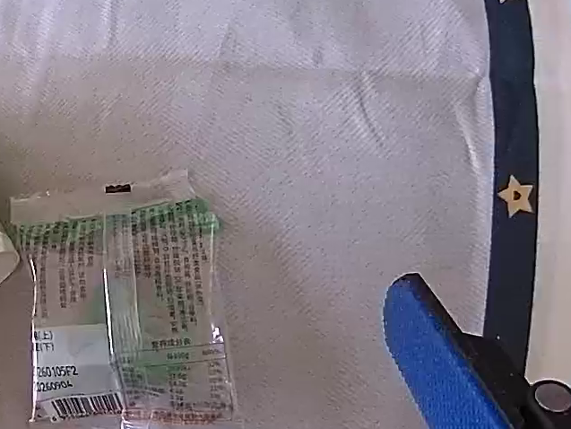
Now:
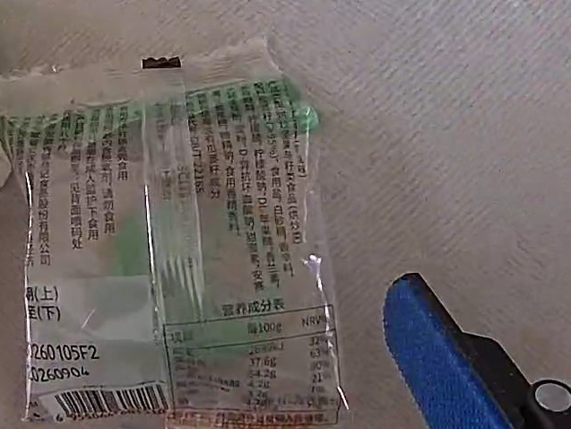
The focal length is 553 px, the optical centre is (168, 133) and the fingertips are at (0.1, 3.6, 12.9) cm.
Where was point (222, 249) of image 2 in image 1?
[152, 308]
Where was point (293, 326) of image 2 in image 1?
[197, 355]
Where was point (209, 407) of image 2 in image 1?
[148, 408]
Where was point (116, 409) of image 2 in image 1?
[90, 411]
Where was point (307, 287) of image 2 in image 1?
[206, 331]
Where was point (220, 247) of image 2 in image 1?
[150, 307]
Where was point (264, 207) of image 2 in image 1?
[179, 282]
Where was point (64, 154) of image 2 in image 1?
[55, 250]
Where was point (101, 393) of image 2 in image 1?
[80, 399]
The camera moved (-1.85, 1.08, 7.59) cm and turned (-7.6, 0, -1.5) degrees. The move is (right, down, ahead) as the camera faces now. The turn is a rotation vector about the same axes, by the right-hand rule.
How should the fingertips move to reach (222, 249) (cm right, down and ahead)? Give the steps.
Match in image 1: (152, 308)
Lens distortion: small
Without the rotation = (152, 308) rotated by (7.6, 0, 1.5) degrees = (149, 230)
Disparity in x = 149 − 222 = -73 px
Pixels from centre = 149 − 168 = -19 px
Depth = (focal length × move right − pixels from centre × move ahead) ÷ disparity = (553 × (-1.85) − (-19) × 7.59) ÷ (-73) = (-1023.05 − (-144.21)) ÷ (-73) = -878.84 ÷ (-73) = 12.0 cm
Right of the camera = (x − centre x) × depth ÷ focal length = (222 − 168) × 12.0 ÷ 553 = 1.2 cm
Down from the camera = (y − centre y) × depth ÷ focal length = (249 − 133) × 12.0 ÷ 553 = 2.5 cm
Offset = (right, down, depth) − fingertips = (1.2, 2.5, 12.0) − (0.1, 3.6, 12.9) = (1.1, -1.1, -0.9) cm
Is that point where the fingertips would close? maybe
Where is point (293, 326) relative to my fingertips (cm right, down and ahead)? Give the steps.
Match in image 1: (197, 355)
Lens distortion: large, but it has little effect on this depth
Without the rotation = (197, 355) rotated by (7.6, 0, 1.5) degrees = (191, 274)
Disparity in x = 191 − 293 = -102 px
Pixels from centre = 191 − 168 = 23 px
Depth = (focal length × move right − pixels from centre × move ahead) ÷ disparity = (553 × (-1.85) − 23 × 7.59) ÷ (-102) = (-1023.05 − 174.57) ÷ (-102) = -1197.62 ÷ (-102) = 11.7 cm
Right of the camera ≈ 2.8 cm
Down from the camera ≈ 4.4 cm
Offset = (right, down, depth) − fingertips = (2.8, 4.4, 11.7) − (0.1, 3.6, 12.9) = (2.7, 0.8, -1.2) cm
Is that point where the fingertips would close? maybe
